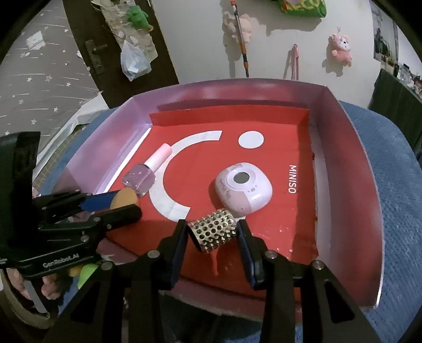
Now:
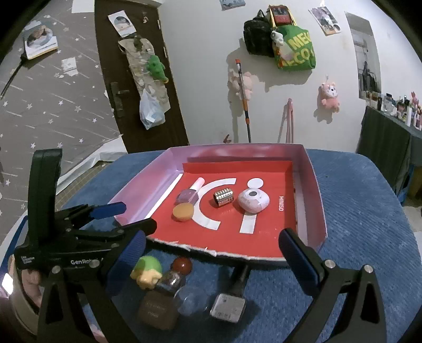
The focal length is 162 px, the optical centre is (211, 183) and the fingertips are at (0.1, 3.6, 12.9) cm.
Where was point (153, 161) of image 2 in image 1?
[110, 117]
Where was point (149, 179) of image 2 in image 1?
[107, 141]
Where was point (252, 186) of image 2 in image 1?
[246, 144]
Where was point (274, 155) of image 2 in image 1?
[281, 98]
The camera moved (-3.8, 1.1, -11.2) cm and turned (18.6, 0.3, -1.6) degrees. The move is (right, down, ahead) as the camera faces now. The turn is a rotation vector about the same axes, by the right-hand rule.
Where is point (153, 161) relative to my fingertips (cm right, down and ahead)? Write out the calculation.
Same point in image 1: (110, 117)
Lens distortion: too large to triangulate
Depth ≈ 34.9 cm
Right of the camera ≈ -13.1 cm
Down from the camera ≈ -4.9 cm
From the fingertips = (right, down, depth) - fingertips = (-13.1, -4.9, 34.9) - (0.1, 3.6, 12.9) = (-13.2, -8.5, 22.0) cm
Would the fingertips close on that exact spot? no
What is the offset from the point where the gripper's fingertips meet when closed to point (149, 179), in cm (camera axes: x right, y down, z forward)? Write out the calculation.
Same point in image 1: (107, 141)
Lens distortion: too large to triangulate
Depth ≈ 33.8 cm
Right of the camera ≈ -13.7 cm
Down from the camera ≈ -0.8 cm
From the fingertips = (right, down, depth) - fingertips = (-13.7, -0.8, 33.8) - (0.1, 3.6, 12.9) = (-13.8, -4.4, 20.9) cm
Would the fingertips close on that exact spot? no
